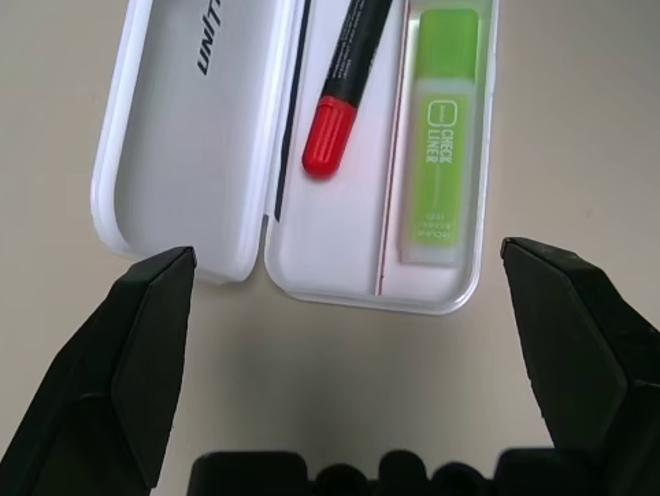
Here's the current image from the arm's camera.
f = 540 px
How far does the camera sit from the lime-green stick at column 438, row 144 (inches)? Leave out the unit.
8.7

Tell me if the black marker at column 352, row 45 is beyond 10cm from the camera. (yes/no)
yes

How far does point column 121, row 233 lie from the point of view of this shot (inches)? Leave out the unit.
6.0

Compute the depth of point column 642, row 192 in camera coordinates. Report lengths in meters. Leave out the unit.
0.218

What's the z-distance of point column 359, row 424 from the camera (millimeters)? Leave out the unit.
212

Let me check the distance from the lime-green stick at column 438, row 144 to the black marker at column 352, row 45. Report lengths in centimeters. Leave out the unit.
5.9

